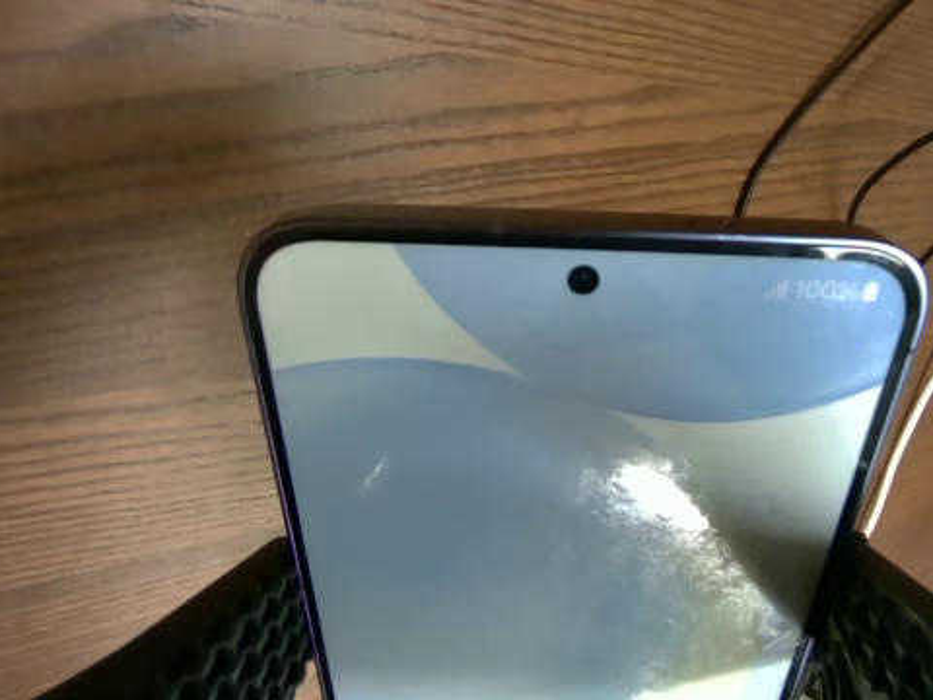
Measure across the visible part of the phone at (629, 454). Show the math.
Physical size ~ 7.2 cm
Edges: (273, 454), (873, 454)
Apparent size = 873 - 273 = 600 px
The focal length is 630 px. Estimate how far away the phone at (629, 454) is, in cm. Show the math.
Distance = focal length * physical size / apparent size = 630 * 7.2 / 600 = 7.6 cm
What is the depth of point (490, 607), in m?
0.088
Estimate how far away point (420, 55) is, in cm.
21.5
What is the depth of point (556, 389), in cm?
7.1
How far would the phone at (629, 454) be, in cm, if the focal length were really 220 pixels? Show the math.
Distance = focal length * physical size / apparent size = 220 * 7.2 / 600 = 2.6 cm
